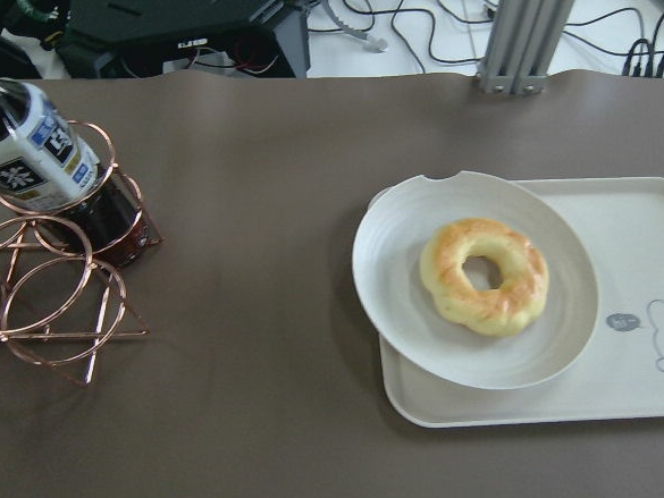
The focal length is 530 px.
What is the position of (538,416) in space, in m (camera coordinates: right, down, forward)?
(0.159, 0.129, 0.402)

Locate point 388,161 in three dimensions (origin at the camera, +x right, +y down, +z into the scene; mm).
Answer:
(58, -89, 538)

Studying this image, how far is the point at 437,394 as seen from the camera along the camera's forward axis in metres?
0.41

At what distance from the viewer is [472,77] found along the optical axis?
59.4 cm

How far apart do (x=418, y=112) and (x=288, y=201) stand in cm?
18.0

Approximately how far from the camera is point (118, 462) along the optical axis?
39.2cm

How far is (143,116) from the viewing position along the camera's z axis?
0.58m

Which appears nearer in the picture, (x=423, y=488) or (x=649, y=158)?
(x=423, y=488)

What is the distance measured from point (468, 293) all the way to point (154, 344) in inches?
10.28

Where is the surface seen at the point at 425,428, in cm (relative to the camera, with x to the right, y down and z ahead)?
(7.1, 13.7, 40.0)

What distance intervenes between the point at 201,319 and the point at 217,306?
17 millimetres

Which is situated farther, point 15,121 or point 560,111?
point 560,111

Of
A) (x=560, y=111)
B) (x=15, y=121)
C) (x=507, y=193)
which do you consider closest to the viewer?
(x=15, y=121)

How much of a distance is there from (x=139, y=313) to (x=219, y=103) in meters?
0.25

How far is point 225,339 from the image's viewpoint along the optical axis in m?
0.44

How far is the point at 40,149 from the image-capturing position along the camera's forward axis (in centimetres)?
35.7

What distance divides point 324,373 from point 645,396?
0.25 meters

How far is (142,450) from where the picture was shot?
0.40m

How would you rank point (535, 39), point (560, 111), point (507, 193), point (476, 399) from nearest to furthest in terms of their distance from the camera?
point (476, 399), point (507, 193), point (535, 39), point (560, 111)

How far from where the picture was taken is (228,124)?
56.9cm

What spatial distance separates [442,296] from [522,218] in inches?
5.09

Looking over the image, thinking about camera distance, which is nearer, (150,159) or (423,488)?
(423,488)

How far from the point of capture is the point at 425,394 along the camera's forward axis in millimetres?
411
